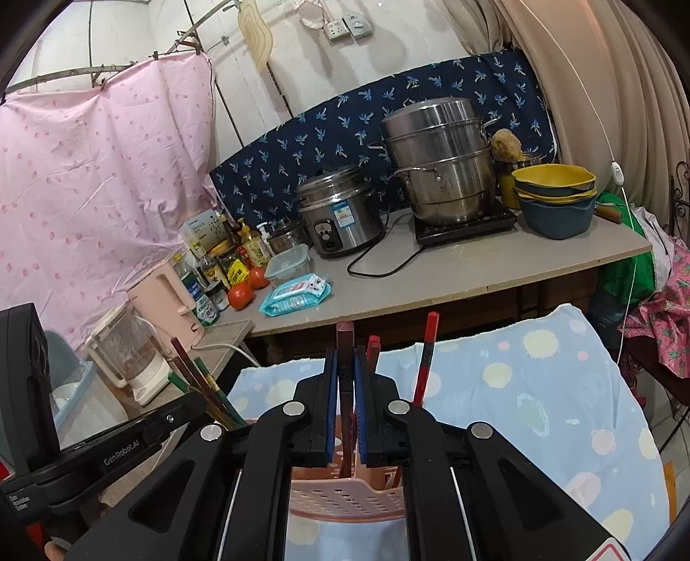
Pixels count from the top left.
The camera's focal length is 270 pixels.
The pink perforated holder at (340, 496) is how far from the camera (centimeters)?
About 17.4 centimeters
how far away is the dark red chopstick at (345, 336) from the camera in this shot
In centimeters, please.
About 11.1 centimeters
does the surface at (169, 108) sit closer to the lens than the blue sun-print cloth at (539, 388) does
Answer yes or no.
No
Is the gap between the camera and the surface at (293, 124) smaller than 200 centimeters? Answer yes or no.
Yes
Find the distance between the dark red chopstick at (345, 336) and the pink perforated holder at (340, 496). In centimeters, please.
About 16.5 centimeters
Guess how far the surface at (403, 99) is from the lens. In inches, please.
About 30.1 inches
